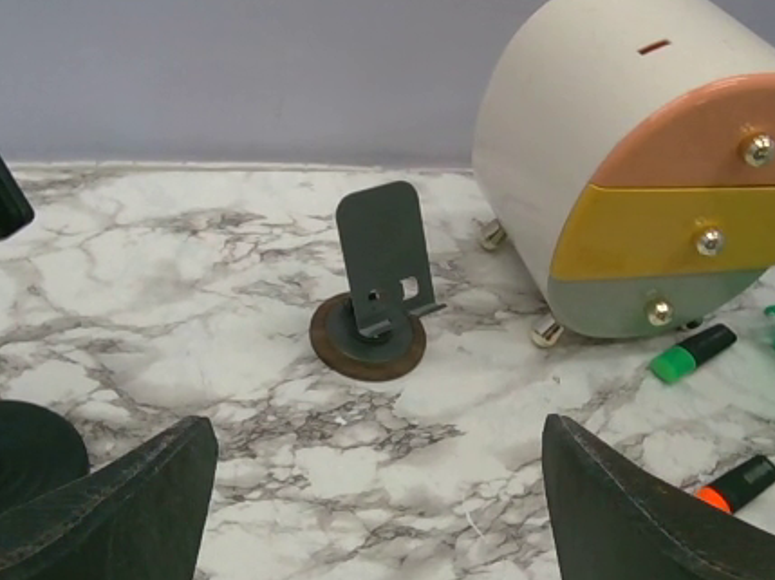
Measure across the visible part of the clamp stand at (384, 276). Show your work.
Real span ~ 15.2 cm
Edges: (361, 380), (406, 182)
Span in the image = sqrt((406 - 361)**2 + (380 - 182)**2) = 203 px
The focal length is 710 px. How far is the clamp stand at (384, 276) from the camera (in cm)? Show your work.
Depth = focal length * real span / span in the image = 710 * 15.2 / 203 = 53.2 cm
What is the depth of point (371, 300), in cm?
51.2
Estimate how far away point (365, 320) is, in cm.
50.6
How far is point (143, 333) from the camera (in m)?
0.532
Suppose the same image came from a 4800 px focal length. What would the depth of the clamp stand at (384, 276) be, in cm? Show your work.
Depth = focal length * real span / span in the image = 4800 * 15.2 / 203 = 359.4 cm
